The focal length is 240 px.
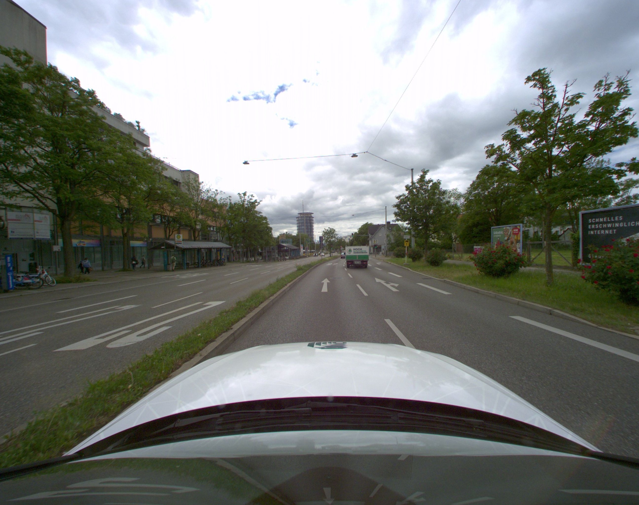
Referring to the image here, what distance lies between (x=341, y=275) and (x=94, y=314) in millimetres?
11688

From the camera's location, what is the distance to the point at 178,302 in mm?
8499

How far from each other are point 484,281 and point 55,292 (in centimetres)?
2095

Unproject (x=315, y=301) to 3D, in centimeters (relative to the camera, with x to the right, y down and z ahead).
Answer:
(-28, 157, 748)

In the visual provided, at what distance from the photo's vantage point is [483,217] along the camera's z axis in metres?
41.9

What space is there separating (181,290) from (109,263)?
85.9 feet

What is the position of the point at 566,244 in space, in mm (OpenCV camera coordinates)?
(13893, -349, 13704)

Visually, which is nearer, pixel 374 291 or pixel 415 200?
pixel 374 291

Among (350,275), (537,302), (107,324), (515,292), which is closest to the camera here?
(107,324)

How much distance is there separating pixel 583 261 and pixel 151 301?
13.9 m

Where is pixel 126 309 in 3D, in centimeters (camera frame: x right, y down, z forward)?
(-641, 185, 774)

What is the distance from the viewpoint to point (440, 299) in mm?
7704

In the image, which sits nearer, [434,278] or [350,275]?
[434,278]

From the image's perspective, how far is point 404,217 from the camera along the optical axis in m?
21.7

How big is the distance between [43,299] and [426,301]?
1627 cm

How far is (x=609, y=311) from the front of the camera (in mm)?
5235

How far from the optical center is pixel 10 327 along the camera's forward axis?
6153 millimetres

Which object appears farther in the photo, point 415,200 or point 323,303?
point 415,200

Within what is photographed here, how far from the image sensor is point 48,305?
9.29 meters

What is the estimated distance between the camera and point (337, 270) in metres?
19.9

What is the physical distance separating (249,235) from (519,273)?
4465 cm

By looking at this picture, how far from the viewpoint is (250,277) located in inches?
663

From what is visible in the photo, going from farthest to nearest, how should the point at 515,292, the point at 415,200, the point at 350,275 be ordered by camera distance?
1. the point at 415,200
2. the point at 350,275
3. the point at 515,292
